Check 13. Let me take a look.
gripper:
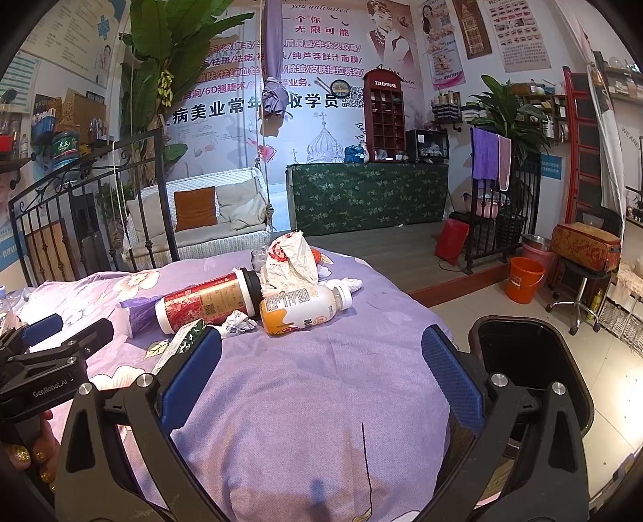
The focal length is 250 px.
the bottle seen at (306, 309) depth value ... 0.36m.
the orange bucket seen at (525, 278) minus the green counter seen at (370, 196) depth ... -1.26m.
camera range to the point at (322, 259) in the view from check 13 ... 0.57m.
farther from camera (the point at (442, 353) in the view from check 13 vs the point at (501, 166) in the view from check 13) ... The point at (501, 166) in the view from check 13.
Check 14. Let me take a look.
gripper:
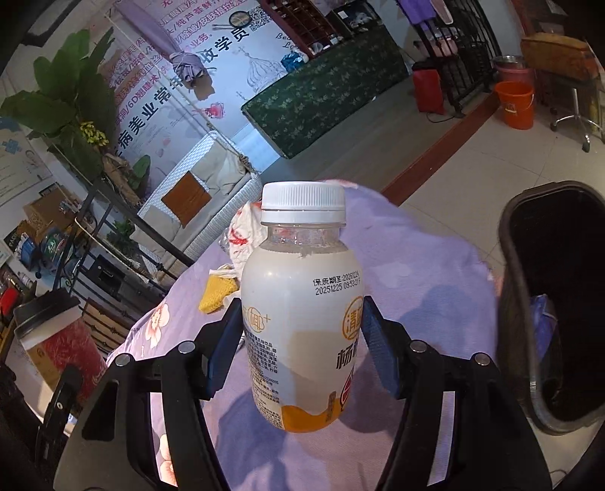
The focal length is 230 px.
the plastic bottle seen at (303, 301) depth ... 0.08m.
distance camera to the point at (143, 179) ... 2.13m.
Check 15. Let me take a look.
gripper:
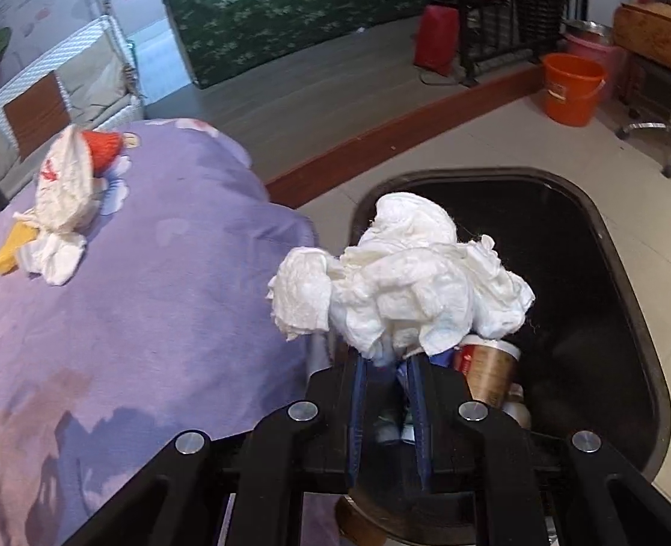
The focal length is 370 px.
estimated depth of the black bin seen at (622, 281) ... 0.20m.
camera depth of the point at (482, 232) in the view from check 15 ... 0.34m.
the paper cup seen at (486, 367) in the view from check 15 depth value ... 0.38m.
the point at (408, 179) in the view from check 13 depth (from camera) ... 2.54m.
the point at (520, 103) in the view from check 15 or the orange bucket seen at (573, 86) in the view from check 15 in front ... The orange bucket seen at (573, 86) in the view from check 15.
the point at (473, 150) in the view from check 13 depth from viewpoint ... 1.18m.
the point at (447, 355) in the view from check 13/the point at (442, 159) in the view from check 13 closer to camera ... The point at (447, 355) in the view from check 13.
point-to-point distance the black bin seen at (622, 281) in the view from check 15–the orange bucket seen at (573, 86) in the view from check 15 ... 1.38m.
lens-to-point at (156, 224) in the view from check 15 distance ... 0.29m.
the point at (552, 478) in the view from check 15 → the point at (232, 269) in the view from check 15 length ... 0.22m.
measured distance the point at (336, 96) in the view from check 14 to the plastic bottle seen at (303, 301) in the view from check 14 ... 2.42m.
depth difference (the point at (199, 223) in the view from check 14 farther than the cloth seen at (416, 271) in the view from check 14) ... 1.31m.
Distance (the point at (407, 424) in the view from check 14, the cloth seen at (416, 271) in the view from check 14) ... 0.18m.
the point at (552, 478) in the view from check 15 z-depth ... 0.06m.
